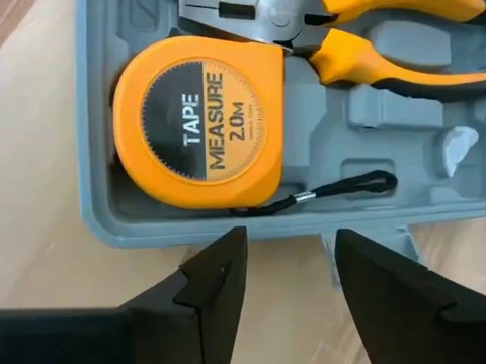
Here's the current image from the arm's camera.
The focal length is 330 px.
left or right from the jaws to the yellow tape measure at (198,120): left
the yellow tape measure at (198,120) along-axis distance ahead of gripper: 1.4cm
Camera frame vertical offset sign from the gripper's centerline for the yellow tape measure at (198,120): up
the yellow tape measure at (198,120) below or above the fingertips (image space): above
